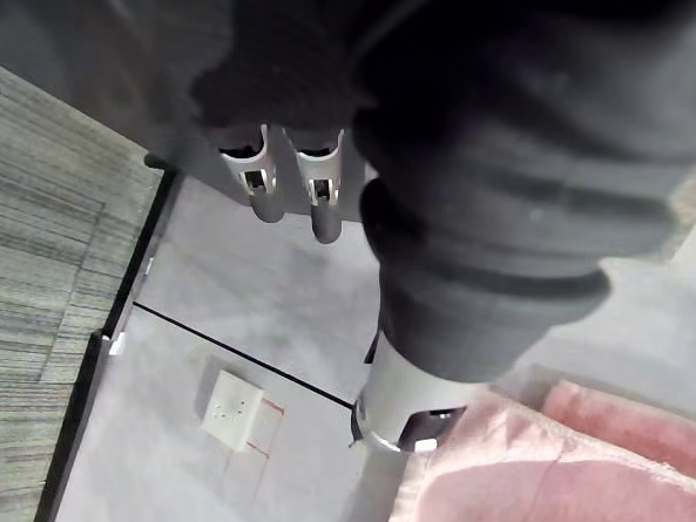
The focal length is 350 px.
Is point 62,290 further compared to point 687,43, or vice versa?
point 62,290

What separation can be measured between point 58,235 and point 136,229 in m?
0.12

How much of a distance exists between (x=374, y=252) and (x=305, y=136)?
0.248 feet

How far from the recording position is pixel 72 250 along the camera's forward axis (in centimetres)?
61.8

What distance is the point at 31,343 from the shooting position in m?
0.60

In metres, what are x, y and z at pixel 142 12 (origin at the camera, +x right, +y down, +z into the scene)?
(-0.037, -0.045, 0.069)

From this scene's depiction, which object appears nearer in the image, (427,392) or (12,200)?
(427,392)

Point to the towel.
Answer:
(571,481)

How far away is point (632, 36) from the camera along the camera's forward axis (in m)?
0.04

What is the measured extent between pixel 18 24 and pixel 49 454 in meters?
0.75

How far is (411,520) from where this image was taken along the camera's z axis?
303 millimetres

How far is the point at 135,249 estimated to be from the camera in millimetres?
694

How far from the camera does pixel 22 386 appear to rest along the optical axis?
60.3 cm

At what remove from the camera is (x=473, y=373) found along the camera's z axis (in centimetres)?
6.4

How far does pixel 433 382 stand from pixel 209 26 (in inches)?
3.13

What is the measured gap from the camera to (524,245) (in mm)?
49

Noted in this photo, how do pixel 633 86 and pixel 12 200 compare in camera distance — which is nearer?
pixel 633 86

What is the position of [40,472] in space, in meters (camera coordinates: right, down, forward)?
(-0.560, 0.385, 0.650)
